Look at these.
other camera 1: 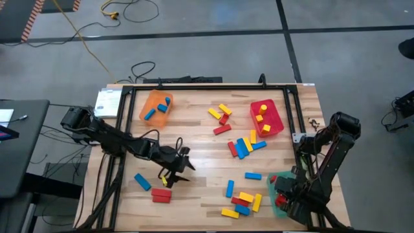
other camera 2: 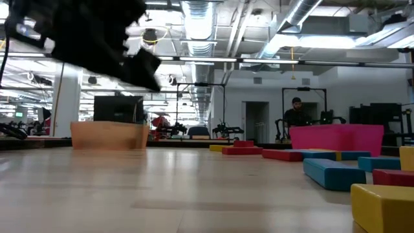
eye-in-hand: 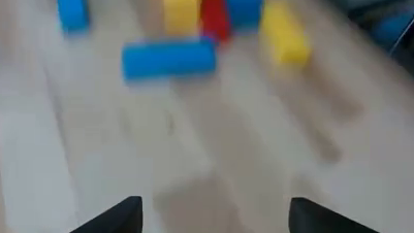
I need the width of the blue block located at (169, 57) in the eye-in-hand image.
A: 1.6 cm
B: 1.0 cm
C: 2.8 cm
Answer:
C
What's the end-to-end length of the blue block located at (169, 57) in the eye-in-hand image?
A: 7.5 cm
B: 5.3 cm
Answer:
A
